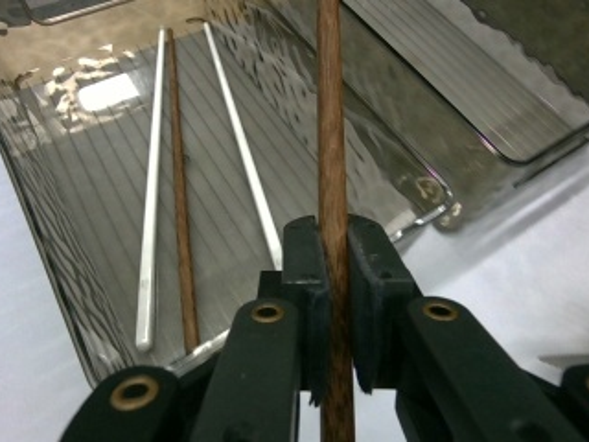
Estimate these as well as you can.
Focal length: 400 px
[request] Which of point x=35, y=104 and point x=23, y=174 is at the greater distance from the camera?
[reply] point x=35, y=104
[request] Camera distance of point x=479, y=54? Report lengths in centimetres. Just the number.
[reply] 32.9
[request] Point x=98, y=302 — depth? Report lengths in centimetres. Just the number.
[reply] 20.7
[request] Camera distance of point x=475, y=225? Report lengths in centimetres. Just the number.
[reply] 25.3
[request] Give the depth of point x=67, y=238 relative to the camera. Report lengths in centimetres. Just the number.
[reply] 19.1
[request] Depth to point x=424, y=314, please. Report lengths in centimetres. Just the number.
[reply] 6.9
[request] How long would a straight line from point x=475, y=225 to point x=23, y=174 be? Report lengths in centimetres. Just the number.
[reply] 24.7
